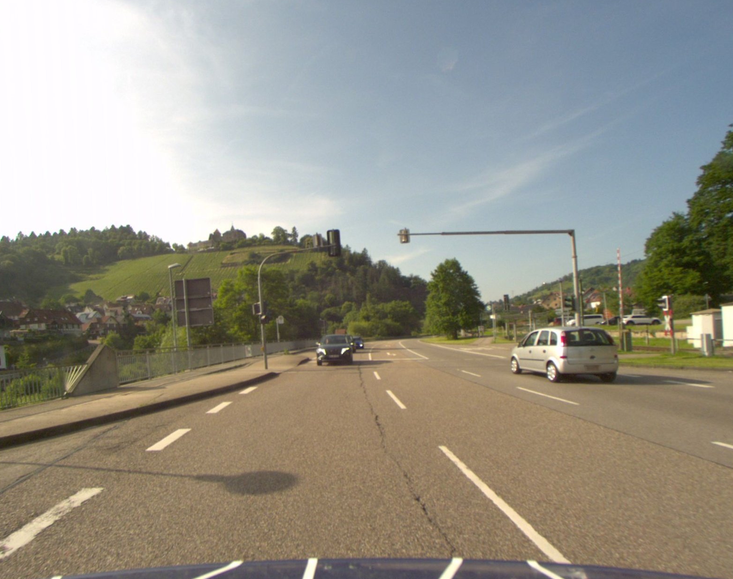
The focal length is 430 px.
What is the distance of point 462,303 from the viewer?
7973 centimetres

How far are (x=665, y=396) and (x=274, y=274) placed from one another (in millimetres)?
41203

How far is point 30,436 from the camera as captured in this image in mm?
6537

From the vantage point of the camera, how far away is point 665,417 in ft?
25.2

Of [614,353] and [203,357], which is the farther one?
[203,357]

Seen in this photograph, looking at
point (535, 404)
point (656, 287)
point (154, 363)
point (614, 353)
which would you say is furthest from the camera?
point (656, 287)

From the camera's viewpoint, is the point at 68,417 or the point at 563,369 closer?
the point at 68,417

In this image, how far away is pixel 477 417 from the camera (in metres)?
7.74

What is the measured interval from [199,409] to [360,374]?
7026 millimetres

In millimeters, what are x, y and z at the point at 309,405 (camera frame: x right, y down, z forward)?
(-1346, 2672, 9511)

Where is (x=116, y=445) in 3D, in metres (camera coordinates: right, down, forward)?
(-4.19, 2.58, 6.38)

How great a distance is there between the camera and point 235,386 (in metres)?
12.8

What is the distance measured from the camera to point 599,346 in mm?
11413

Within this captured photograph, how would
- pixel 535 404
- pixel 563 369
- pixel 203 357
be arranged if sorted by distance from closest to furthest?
pixel 535 404
pixel 563 369
pixel 203 357

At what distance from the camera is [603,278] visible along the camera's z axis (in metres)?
82.8

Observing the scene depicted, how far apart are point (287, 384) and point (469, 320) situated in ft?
228

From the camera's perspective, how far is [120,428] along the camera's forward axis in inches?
304

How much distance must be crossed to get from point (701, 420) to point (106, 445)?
9.83 metres

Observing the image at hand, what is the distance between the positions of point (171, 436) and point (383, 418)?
12.6 ft

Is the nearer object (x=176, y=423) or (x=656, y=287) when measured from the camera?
(x=176, y=423)

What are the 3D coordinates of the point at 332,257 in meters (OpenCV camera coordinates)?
(-1.90, -1.60, 22.47)

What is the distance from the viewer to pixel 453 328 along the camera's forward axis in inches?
3107

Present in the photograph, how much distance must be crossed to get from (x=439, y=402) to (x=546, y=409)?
2088 mm
